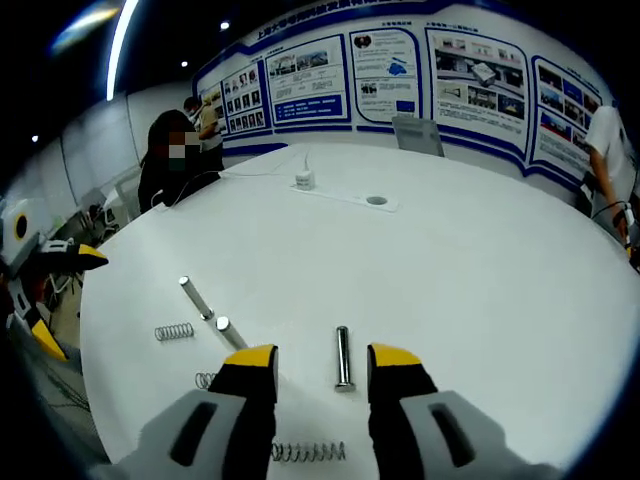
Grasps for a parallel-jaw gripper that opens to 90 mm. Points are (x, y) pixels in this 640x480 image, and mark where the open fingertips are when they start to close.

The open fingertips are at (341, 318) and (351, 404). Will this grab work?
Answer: Yes

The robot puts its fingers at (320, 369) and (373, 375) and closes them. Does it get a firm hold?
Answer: Yes

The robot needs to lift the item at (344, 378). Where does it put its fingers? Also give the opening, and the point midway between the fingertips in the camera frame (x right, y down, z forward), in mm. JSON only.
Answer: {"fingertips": [[324, 358], [362, 358]], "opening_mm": 33, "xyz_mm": [17, 94, 160]}

